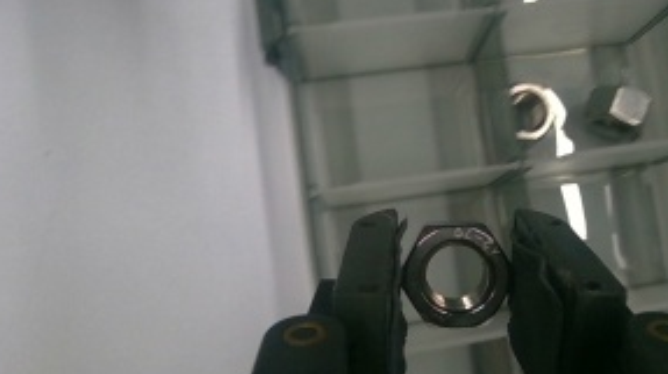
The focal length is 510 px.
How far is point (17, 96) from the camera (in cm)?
18.1
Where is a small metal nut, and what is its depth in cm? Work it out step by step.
Pixel: (620, 105)
Endpoints: (587, 113), (645, 113)
Apparent size = 645 - 587 = 58 px
True size ≈ 2.0 cm
Depth = focal length × true size / apparent size = 510 × 2.0 / 58 = 17.6 cm
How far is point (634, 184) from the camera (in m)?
0.195
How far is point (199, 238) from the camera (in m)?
0.183
